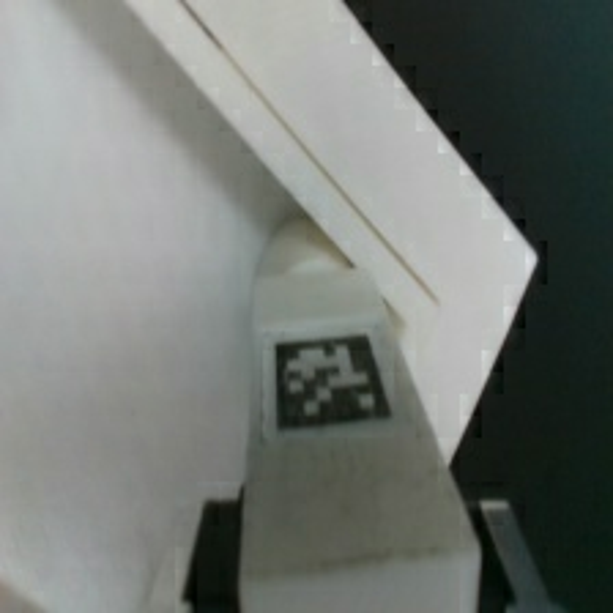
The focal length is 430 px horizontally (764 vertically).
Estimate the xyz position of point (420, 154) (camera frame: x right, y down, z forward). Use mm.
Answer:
(28, -22, 113)

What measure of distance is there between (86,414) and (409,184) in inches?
4.42

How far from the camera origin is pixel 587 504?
0.175m

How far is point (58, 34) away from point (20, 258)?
0.134ft

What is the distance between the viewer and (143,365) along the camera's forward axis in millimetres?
144

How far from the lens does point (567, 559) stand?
0.180 meters

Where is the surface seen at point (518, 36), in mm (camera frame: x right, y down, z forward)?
(65, -47, 137)

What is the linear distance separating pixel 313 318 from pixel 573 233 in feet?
0.357

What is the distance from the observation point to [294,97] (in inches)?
4.19

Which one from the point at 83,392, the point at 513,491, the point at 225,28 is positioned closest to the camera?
the point at 225,28

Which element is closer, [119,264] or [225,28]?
[225,28]

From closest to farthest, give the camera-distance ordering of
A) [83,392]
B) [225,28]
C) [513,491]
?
1. [225,28]
2. [83,392]
3. [513,491]

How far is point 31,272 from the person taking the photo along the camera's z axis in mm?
134

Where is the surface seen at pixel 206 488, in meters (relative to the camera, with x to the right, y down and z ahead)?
(-0.037, 0.038, 0.155)

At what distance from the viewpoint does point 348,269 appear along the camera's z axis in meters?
0.117

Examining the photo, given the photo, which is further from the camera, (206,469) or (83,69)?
(206,469)

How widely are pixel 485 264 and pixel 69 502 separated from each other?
0.467 feet

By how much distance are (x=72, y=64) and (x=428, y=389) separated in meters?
0.115

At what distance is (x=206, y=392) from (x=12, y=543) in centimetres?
7.5

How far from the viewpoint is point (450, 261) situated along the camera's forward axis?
4.68 inches

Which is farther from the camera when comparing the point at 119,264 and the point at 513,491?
the point at 513,491

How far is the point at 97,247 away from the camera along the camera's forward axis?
0.443 feet

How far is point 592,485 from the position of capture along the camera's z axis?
0.570 feet
